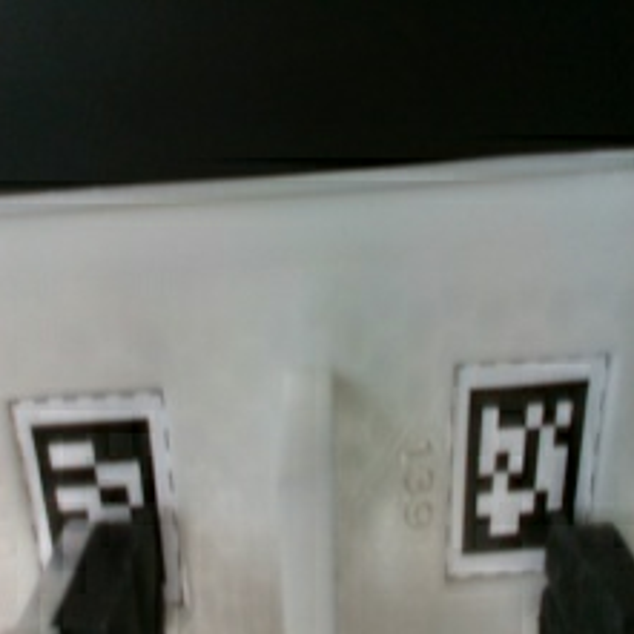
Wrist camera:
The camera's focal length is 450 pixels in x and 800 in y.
> Let me know whether pixel x=311, y=371 is farther from the camera than 10cm.
[1] No [2] Yes
1
> Let me know whether pixel x=601, y=400 is farther from the camera than 20cm.
[1] Yes [2] No
2
> Let me know whether pixel x=21, y=394 is farther from the camera than 10cm.
[1] No [2] Yes
1
> Let me know whether pixel x=414, y=609 is farther from the camera than 4cm.
[1] Yes [2] No
1
